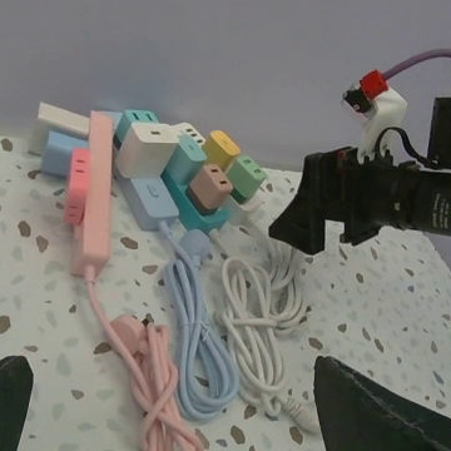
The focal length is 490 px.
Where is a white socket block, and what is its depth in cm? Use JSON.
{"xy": [148, 145], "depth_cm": 52.9}
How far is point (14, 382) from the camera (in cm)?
13.4
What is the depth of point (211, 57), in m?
0.585
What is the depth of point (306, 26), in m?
0.592
